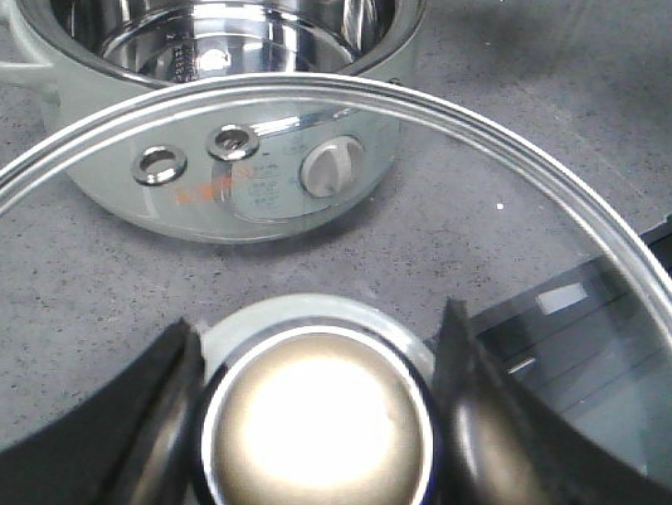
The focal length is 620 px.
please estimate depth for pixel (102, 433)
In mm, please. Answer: 80
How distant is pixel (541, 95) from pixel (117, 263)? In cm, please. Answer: 38
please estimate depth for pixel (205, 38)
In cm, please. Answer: 46
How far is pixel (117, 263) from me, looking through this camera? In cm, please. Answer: 39
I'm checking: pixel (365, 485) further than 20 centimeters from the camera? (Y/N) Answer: N
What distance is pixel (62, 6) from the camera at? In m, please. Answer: 0.36
